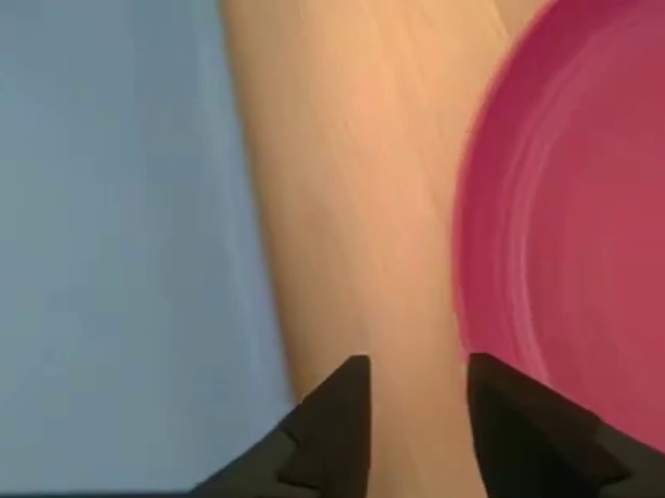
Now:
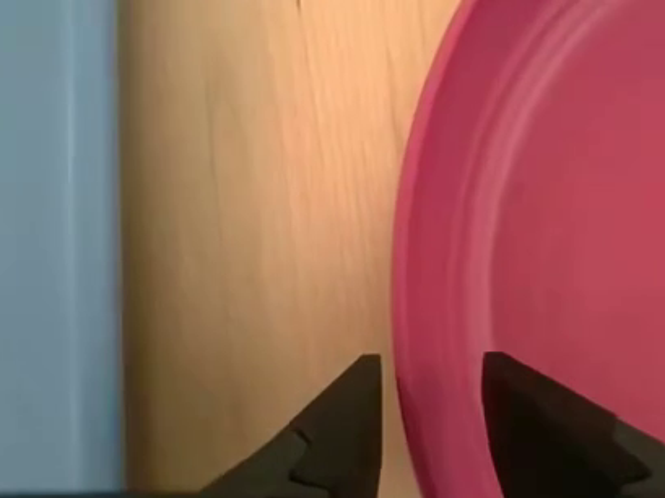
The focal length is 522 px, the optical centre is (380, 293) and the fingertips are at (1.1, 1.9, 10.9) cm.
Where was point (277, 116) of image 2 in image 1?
[363, 231]
